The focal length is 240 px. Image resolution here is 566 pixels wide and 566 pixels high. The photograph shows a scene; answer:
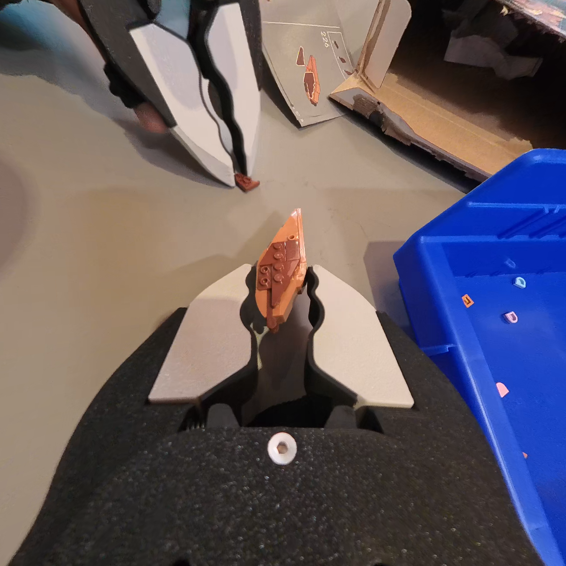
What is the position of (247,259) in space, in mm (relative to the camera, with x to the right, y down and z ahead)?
(-26, -17, 171)

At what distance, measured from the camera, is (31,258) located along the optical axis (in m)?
0.15

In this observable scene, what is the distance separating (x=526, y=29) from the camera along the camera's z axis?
297 millimetres

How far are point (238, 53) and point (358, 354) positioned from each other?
184 mm

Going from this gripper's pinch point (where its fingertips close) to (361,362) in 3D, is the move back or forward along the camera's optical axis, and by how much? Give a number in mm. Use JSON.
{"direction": "back", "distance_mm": 71}

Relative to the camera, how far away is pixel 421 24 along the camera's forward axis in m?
0.33

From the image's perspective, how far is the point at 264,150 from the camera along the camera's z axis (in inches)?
8.33

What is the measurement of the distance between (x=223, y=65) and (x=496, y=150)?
11.18 inches

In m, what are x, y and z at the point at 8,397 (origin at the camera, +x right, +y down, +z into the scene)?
(-0.142, 0.059, 0.123)

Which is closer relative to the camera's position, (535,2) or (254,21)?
(254,21)

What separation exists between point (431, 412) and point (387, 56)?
314mm

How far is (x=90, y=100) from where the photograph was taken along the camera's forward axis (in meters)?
0.20

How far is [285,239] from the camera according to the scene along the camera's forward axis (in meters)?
0.15

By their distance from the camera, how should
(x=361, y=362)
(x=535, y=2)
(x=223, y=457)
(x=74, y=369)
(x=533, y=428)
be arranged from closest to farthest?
(x=223, y=457) < (x=361, y=362) < (x=74, y=369) < (x=533, y=428) < (x=535, y=2)

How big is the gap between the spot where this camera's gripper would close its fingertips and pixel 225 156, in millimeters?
94

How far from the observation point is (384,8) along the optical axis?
0.721 feet

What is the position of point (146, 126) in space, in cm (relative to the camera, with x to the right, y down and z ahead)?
(-8.9, -10.3, 15.5)

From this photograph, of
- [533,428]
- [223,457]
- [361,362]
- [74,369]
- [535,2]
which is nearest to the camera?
[223,457]

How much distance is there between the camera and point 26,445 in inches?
4.60

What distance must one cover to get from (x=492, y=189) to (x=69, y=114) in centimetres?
29.8

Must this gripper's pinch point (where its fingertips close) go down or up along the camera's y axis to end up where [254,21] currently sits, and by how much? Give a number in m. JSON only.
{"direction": "up", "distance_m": 0.148}

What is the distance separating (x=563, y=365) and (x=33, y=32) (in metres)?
0.53

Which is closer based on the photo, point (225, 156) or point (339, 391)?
point (339, 391)

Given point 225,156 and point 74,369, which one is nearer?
point 74,369

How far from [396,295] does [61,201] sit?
24.9 centimetres

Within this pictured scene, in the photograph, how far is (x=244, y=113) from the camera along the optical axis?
0.16m

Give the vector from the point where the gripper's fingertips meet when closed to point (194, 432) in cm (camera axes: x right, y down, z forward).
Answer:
(-1.9, 4.1, -9.2)
